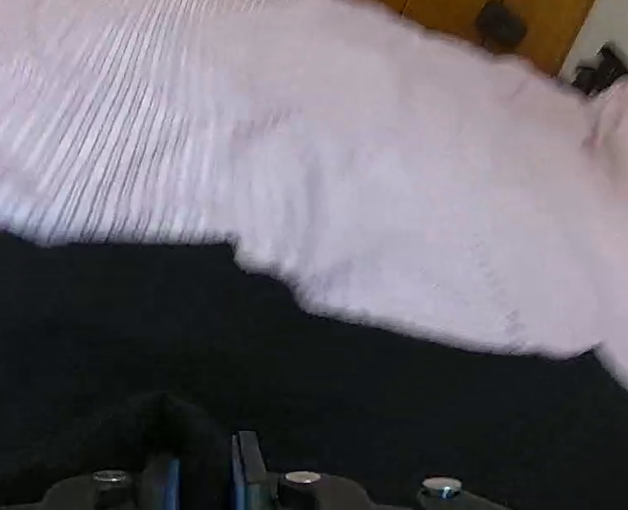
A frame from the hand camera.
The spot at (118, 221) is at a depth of 13.3 inches.
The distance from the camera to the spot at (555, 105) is 54.5 inches.
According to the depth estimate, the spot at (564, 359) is 16.4 inches from the camera.
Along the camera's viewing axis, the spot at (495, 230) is 21.7 inches out.
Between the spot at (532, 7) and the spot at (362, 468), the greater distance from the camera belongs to the spot at (532, 7).
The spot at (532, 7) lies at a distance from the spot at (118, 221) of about 120.5 inches.
